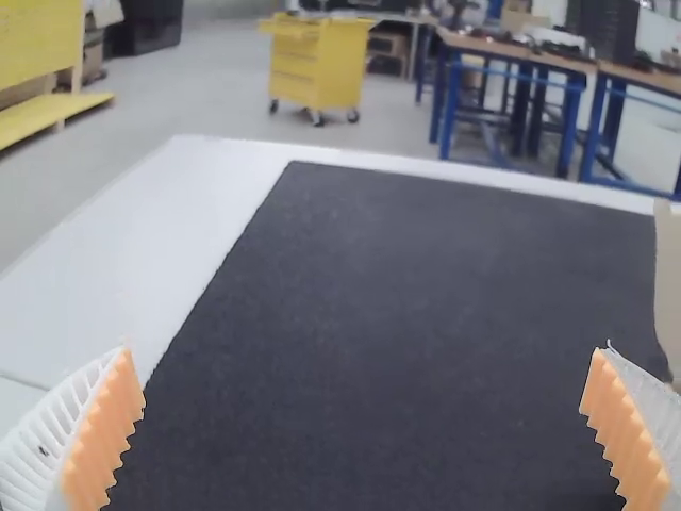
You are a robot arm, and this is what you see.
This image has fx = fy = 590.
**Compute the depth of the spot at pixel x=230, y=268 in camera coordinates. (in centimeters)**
61.6 centimeters

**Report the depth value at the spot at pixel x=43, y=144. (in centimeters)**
346.6 centimeters

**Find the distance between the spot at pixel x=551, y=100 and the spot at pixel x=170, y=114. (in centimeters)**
320.6 centimeters

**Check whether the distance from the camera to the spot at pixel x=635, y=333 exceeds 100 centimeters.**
No

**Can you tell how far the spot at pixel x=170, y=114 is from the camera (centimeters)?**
426.0 centimeters

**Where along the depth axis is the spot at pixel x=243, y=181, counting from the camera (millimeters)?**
878 millimeters

